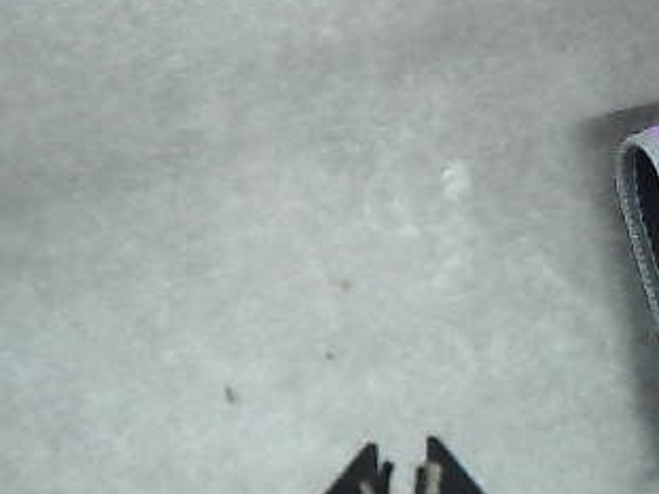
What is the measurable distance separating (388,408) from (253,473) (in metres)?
0.04

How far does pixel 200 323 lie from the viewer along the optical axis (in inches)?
10.25

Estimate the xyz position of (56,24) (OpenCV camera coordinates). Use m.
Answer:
(-0.071, -0.058, 0.259)

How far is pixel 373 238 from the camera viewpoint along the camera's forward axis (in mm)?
270

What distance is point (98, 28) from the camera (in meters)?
0.26

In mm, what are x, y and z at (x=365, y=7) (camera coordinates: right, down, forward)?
(10, -68, 273)

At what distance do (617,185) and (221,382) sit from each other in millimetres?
129

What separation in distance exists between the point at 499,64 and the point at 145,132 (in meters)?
0.10

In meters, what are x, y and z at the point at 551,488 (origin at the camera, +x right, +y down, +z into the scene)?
(0.064, 0.070, 0.274)

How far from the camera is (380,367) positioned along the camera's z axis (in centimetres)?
26.7

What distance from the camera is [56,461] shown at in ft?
0.83

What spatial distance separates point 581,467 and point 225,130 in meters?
0.14

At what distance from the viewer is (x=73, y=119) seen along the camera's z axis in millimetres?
258

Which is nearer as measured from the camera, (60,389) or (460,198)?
(60,389)

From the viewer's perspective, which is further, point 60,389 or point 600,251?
point 600,251

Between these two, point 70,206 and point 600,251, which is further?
point 600,251

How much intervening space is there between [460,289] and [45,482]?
4.76 inches

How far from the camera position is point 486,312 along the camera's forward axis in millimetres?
274

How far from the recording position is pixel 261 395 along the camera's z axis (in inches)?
10.30

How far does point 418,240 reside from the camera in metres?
0.27
